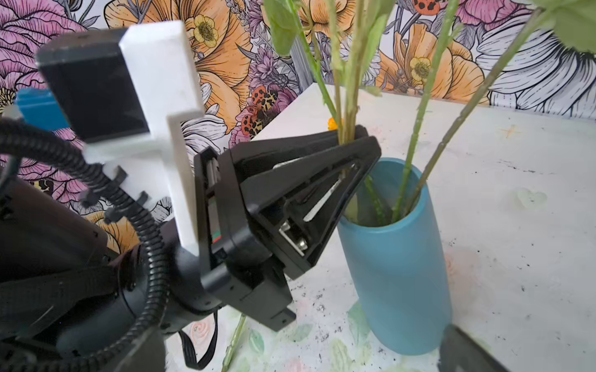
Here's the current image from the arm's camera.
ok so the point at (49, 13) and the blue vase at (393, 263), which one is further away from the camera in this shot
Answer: The point at (49, 13)
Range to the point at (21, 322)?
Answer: 129mm
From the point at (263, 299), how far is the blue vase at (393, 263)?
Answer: 108mm
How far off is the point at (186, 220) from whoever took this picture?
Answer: 133mm
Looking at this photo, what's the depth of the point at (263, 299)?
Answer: 140mm
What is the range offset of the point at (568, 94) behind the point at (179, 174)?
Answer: 328mm
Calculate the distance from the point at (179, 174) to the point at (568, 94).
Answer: 609mm
